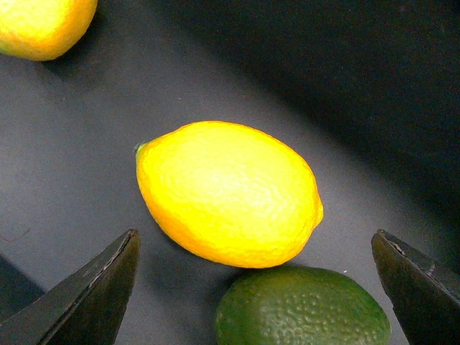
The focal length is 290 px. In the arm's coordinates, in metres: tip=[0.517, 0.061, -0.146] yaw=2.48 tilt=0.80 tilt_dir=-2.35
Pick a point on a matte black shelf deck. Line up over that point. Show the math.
Matte black shelf deck: pixel (72, 143)
Where the gripper would land: (243, 242)
Offset right in the picture ≈ -0.096 m
Offset up in the picture ≈ 0.058 m
Picture right, in the arm's axes = (cos(yaw), sin(yaw)) = (cos(2.48), sin(2.48)) = (-0.789, 0.614)
Picture up, in the arm's axes = (-sin(yaw), cos(yaw)) = (-0.614, -0.789)
Move = offset right × picture right + offset up × picture up = -0.096 × (-0.789, 0.614) + 0.058 × (-0.614, -0.789) = (0.040, -0.105) m
New position = tip + move = (0.517, 0.061) + (0.040, -0.105) = (0.557, -0.044) m
Distance to move = √(0.040² + (-0.105)²) = 0.112 m
Already lined up (within 0.02 m)? 0.112 ≥ 0.02, so no
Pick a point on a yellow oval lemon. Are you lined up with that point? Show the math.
Yellow oval lemon: pixel (228, 192)
Where the gripper would land: (243, 242)
Offset right in the picture ≈ -0.008 m
Offset up in the picture ≈ 0.019 m
Picture right, in the arm's axes = (cos(yaw), sin(yaw)) = (cos(2.48), sin(2.48)) = (-0.789, 0.614)
Picture up, in the arm's axes = (-sin(yaw), cos(yaw)) = (-0.614, -0.789)
Move = offset right × picture right + offset up × picture up = -0.008 × (-0.789, 0.614) + 0.019 × (-0.614, -0.789) = (-0.005, -0.020) m
New position = tip + move = (0.517, 0.061) + (-0.005, -0.020) = (0.512, 0.041) m
Distance to move = √((-0.005)² + (-0.020)²) = 0.021 m
Lined up (within 0.02 m)? 0.021 ≥ 0.02, so no
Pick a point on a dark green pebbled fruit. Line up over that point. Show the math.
Dark green pebbled fruit: pixel (302, 310)
Where the gripper would land: (243, 242)
Offset right in the picture ≈ 0.027 m
Offset up in the picture ≈ -0.028 m
Picture right, in the arm's axes = (cos(yaw), sin(yaw)) = (cos(2.48), sin(2.48)) = (-0.789, 0.614)
Picture up, in the arm's axes = (-sin(yaw), cos(yaw)) = (-0.614, -0.789)
Move = offset right × picture right + offset up × picture up = 0.027 × (-0.789, 0.614) + (-0.028) × (-0.614, -0.789) = (-0.004, 0.039) m
New position = tip + move = (0.517, 0.061) + (-0.004, 0.039) = (0.513, 0.100) m
Distance to move = √((-0.004)² + 0.039²) = 0.039 m
Already lined up (within 0.02 m)? 0.039 ≥ 0.02, so no
